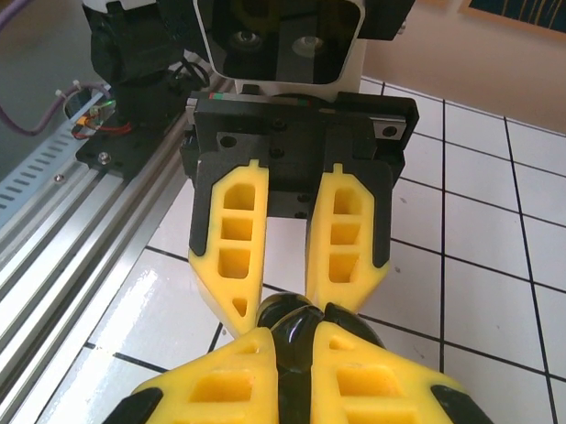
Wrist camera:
Operator: Find the distance between the earbud at (299, 368) and the camera. Tell me briefly.
Robot: Estimated at 83 mm.
Operator: i need the depth for the surface at (147, 5)
Answer in a sentence.
Robot: The camera is 336 mm from the surface at (147, 5).
Operator: Please tell me the depth of the surface at (442, 222) as seen from the camera. Answer in a sentence.
Robot: I'd say 426 mm.
Operator: How far is it from the surface at (442, 222) over to the earbud at (299, 368)? Tell me briefly.
Robot: Close to 390 mm.
Operator: The surface at (565, 340) — depth? Tell me briefly.
Robot: Around 353 mm.
Operator: Work out whether the surface at (168, 92) or the surface at (226, 38) is the more distant one. Answer in a sentence.
Robot: My answer is the surface at (168, 92).
